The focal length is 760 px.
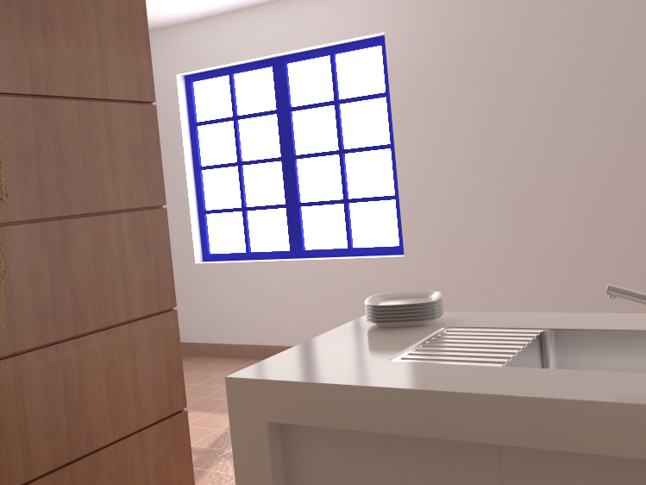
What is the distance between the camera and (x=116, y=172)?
2723mm

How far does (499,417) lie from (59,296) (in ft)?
5.10

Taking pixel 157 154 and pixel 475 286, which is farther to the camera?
pixel 475 286

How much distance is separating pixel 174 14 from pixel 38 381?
3507 millimetres

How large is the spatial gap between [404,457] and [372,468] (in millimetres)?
85

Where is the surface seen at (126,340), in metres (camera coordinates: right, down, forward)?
(-0.71, 0.35, 2.74)

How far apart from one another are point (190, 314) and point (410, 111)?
92.2 inches

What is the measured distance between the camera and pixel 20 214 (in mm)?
2350

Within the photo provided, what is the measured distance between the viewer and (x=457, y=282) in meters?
4.79

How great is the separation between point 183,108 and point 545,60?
2.69 meters

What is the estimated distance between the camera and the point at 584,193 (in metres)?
4.36

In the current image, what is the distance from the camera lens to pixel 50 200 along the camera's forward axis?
8.06ft

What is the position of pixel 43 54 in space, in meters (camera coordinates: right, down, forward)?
(-0.92, -0.61, 2.45)

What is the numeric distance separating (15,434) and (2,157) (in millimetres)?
846

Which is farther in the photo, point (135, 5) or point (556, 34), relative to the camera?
point (556, 34)

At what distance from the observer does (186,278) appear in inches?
230

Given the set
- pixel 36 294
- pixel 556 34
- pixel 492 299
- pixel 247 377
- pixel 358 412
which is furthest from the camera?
pixel 492 299

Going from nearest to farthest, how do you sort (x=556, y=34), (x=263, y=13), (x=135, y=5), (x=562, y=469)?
(x=562, y=469), (x=135, y=5), (x=556, y=34), (x=263, y=13)

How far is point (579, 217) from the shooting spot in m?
4.39

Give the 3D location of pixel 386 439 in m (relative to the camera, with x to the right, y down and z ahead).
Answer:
(0.14, 0.43, 1.68)

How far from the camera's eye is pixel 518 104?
4.48 metres

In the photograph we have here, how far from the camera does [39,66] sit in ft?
7.98

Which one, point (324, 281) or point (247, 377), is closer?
point (247, 377)
